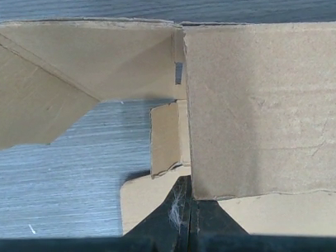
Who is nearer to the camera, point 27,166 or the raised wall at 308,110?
the raised wall at 308,110
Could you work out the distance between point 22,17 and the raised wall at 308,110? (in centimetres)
25 cm
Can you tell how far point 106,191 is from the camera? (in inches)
12 in
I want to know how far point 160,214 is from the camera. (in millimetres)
98 mm
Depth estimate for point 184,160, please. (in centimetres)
28 cm
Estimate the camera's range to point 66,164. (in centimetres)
30 cm
